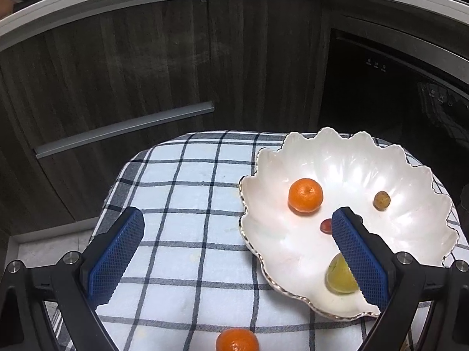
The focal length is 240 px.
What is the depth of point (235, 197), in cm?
33.5
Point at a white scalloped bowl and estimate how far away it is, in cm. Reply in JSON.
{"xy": [412, 207], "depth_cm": 26.4}
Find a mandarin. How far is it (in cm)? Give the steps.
Position in the image: (305, 195)
Opposite edges: (287, 195), (323, 199)
Span in the image = sqrt((323 - 287)^2 + (199 - 195)^2) = 36 px
Real span: about 4.7 cm
Depth = focal length * real span / span in the image = 240 * 4.7 / 36 = 31.3 cm
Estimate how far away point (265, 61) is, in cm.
69.7
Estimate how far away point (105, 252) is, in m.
0.070
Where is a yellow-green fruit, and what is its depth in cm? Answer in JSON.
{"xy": [339, 277], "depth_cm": 18.9}
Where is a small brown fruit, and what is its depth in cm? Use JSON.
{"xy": [380, 199], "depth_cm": 28.5}
